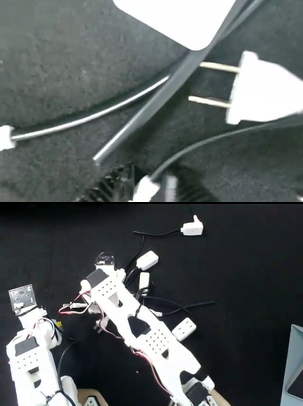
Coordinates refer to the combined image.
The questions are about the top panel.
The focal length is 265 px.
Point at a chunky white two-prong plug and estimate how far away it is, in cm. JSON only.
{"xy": [268, 89], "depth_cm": 9.3}
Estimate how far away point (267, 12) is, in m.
0.081
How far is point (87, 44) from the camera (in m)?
0.086
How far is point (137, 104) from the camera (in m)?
0.097
